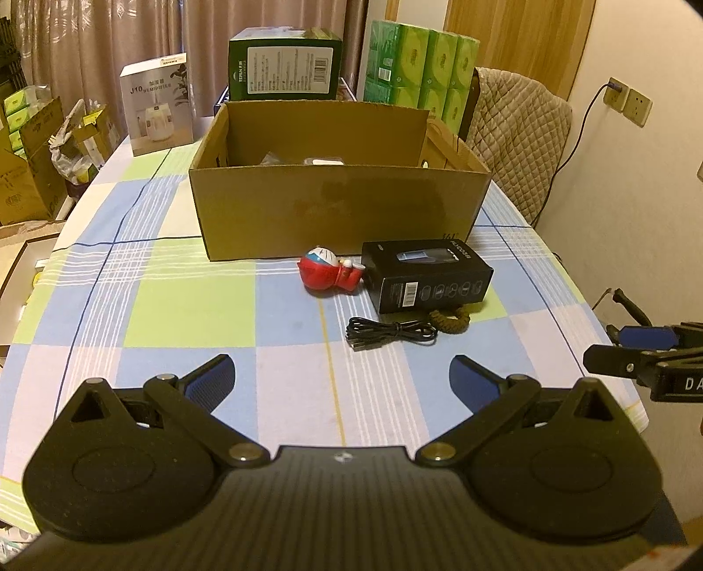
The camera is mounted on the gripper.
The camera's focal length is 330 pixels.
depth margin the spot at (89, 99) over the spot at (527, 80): 40.8 centimetres
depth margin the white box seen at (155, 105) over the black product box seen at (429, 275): 17.1 centimetres
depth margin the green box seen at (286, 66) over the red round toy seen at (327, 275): 14.6 centimetres
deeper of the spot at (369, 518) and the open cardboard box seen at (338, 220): the open cardboard box seen at (338, 220)
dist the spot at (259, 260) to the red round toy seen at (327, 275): 9.9 centimetres
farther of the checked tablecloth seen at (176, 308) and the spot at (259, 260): the spot at (259, 260)
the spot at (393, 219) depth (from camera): 36.7 centimetres
